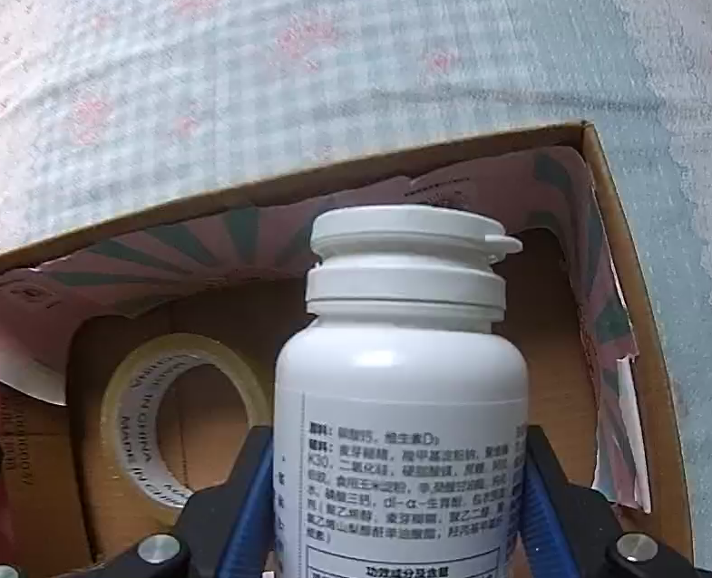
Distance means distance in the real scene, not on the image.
What is the distance between point x=25, y=88 and point x=310, y=457, measured point to point? No need to be exact.
~46 cm
At what distance from the camera does point x=307, y=390 appear? No need to be exact.
Somewhere near 9 cm.
50 cm — is point x=232, y=55 closer than that to the camera? Yes or no?
Yes
How much distance separates the camera from point x=263, y=372? No need to be exact.
Looks like 29 cm.
What distance separates point x=310, y=457 from the camera? No need to be exact.
It's about 9 cm away.
Is it point x=25, y=88 or point x=658, y=187 that's farther from the camera?
That would be point x=25, y=88.
Find the depth of point x=521, y=311. No need to be exact.
Depth: 26 cm.
